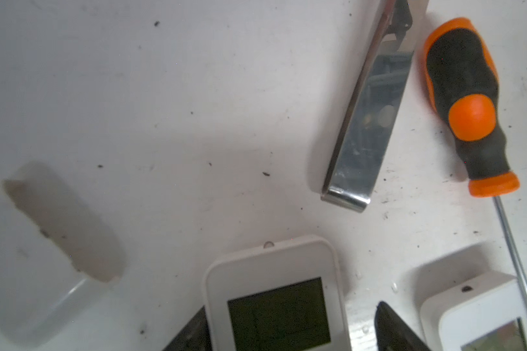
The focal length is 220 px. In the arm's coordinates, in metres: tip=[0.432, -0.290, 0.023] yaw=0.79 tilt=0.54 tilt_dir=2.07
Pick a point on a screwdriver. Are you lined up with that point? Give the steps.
Screwdriver: pixel (460, 67)
Going straight down, the gripper lands at: (292, 313)
Gap right in the image ≈ 0.075 m
Gap up in the image ≈ 0.101 m
Image right, in the arm's axes = (cos(yaw), sin(yaw)) = (cos(0.79), sin(0.79)) = (0.704, 0.710)
Image up, in the arm's axes = (-sin(yaw), cos(yaw)) = (-0.710, 0.704)
Move = gap right × image right + gap up × image up = 0.075 × (0.704, 0.710) + 0.101 × (-0.710, 0.704) = (-0.019, 0.124) m
New position = tip + move = (0.432, -0.290) + (-0.019, 0.124) = (0.413, -0.166) m
Distance to move = √((-0.019)² + 0.124²) = 0.125 m
Lined up (within 0.02 m)? 0.125 ≥ 0.02, so no
